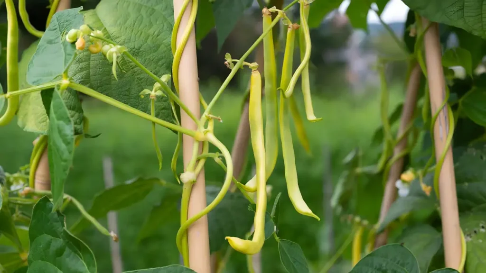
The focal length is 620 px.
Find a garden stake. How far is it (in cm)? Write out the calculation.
Pixel: (439, 146)
Edge pixels: (427, 20), (454, 267)
Span in pixels = sqrt((454 - 427)**2 + (267 - 20)**2) = 248 px
True span ~ 25.0 cm
Distance from the camera = focal length * true span / span in pixels = 620 * 25.0 / 248 = 62.5 cm
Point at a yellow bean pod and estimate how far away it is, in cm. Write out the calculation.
Pixel: (287, 131)
Edge pixels: (288, 26), (297, 212)
Span in pixels = sqrt((297 - 288)**2 + (212 - 26)**2) = 186 px
True span ~ 15.7 cm
Distance from the camera = focal length * true span / span in pixels = 620 * 15.7 / 186 = 52.3 cm
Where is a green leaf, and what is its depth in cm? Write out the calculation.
Pixel: (60, 147)
Edge pixels: (58, 208), (59, 93)
Span in pixels = sqrt((59 - 58)**2 + (208 - 93)**2) = 115 px
True span ~ 8.0 cm
Distance from the camera = focal length * true span / span in pixels = 620 * 8.0 / 115 = 43.1 cm
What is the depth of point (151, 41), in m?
0.542
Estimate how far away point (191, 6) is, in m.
0.505
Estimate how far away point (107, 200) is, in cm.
74.3
